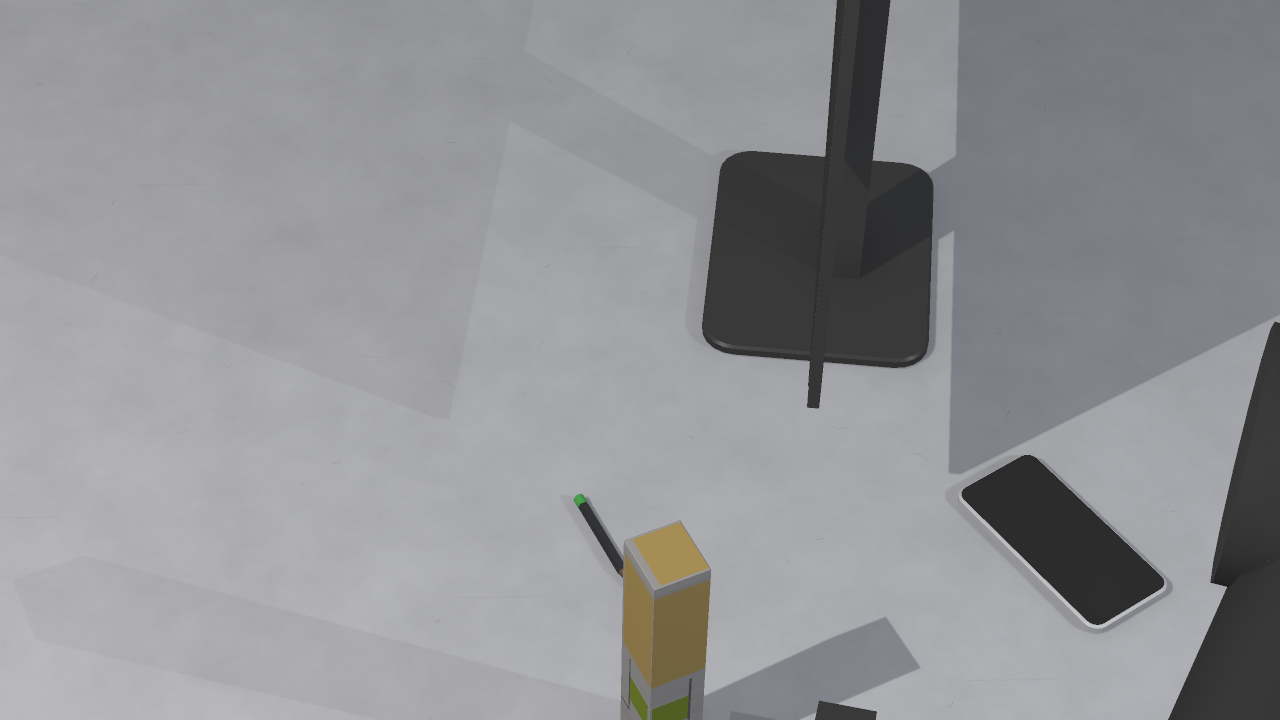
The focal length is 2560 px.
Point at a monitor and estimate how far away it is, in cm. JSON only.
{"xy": [786, 228], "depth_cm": 198.7}
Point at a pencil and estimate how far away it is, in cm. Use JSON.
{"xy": [599, 533], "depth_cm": 177.8}
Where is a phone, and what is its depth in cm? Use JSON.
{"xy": [1062, 543], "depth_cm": 177.8}
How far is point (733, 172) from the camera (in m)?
2.030
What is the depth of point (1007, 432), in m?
1.859
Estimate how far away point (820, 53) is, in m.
2.148
